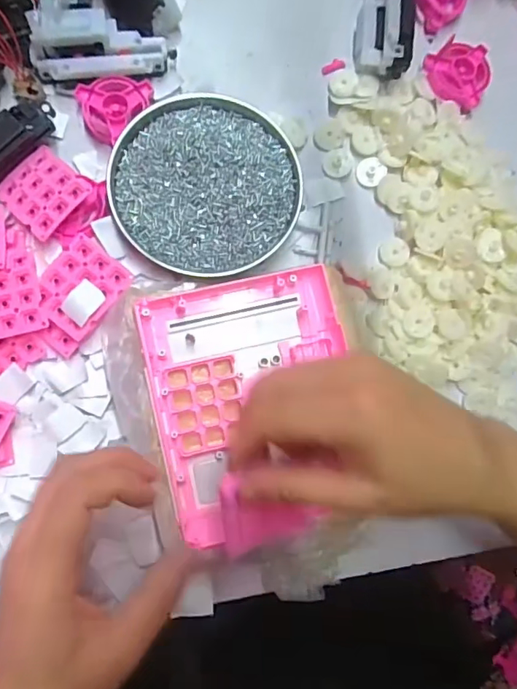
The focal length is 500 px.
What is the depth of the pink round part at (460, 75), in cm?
40.7
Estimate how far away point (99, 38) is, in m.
0.351
